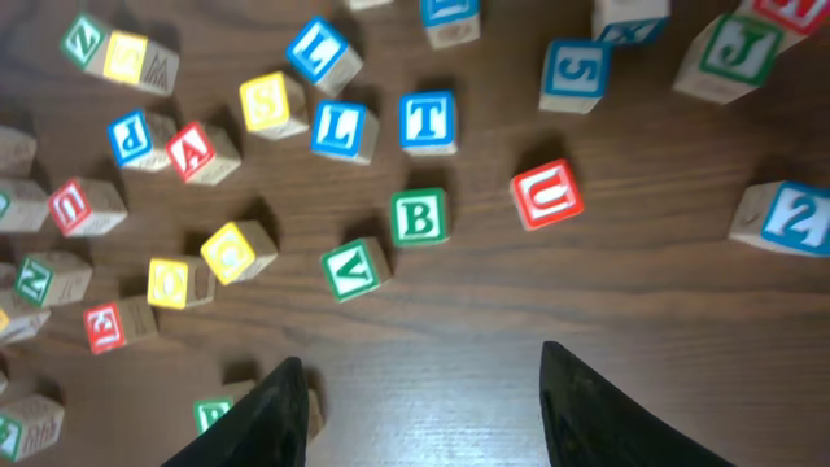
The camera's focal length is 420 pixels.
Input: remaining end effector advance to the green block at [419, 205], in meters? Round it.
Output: 0.15 meters
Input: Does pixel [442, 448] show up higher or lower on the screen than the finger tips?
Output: Lower
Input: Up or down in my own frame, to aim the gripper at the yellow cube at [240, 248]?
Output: Down
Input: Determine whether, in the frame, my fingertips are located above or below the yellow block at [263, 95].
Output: Below
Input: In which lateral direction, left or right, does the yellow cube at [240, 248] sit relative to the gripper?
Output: Left
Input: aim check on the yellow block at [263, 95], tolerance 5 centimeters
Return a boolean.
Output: False
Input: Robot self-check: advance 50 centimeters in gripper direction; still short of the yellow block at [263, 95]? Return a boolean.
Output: False
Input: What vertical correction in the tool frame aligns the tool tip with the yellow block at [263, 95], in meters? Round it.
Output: Up by 0.04 meters
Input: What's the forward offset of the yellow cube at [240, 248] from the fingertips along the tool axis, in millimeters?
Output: 163 millimeters
